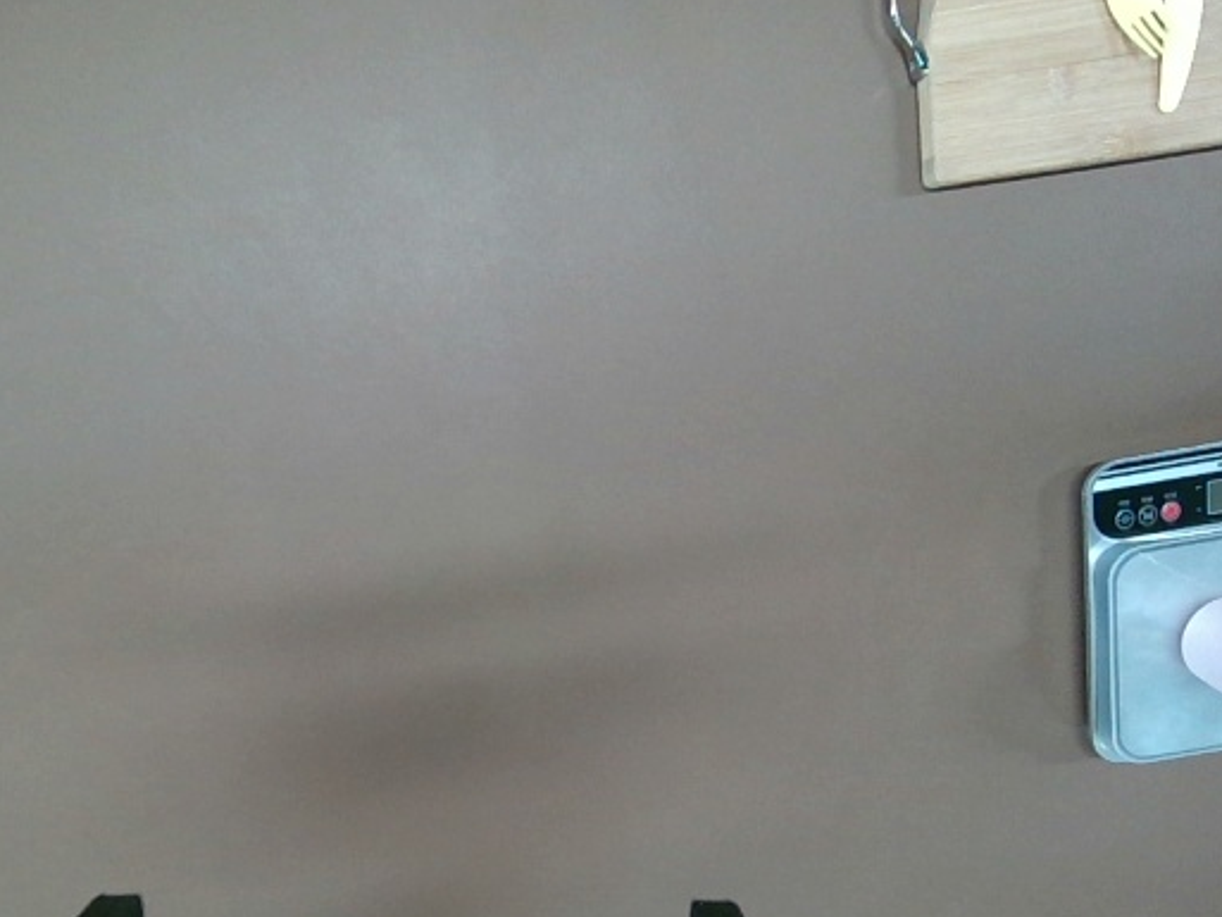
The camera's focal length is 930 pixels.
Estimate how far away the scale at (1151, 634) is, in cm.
60.0
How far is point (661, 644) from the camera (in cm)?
59.8
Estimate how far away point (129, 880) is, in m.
0.620
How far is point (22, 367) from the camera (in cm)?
55.1
